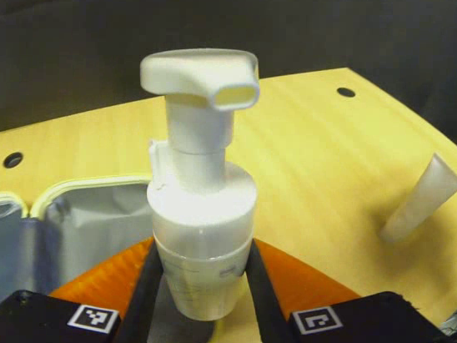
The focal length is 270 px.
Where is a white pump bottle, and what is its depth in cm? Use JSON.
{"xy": [198, 195], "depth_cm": 9.7}
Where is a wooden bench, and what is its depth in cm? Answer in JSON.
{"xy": [323, 162], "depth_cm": 46.4}
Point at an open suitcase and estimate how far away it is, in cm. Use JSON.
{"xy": [6, 242], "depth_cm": 29.2}
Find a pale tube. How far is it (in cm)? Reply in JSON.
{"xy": [421, 199], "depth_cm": 25.4}
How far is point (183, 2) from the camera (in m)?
0.471
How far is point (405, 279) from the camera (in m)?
0.251
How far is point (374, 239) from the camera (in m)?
0.322
